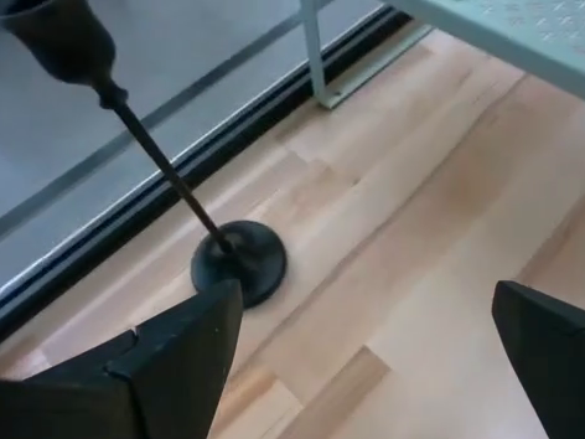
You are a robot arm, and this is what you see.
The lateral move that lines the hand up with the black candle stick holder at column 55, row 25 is 4 inches to the left.
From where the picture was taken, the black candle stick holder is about 5 inches away.
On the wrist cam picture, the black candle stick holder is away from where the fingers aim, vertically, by 3 inches up.
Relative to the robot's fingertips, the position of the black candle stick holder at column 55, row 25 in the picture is higher.
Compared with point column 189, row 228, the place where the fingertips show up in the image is lower.
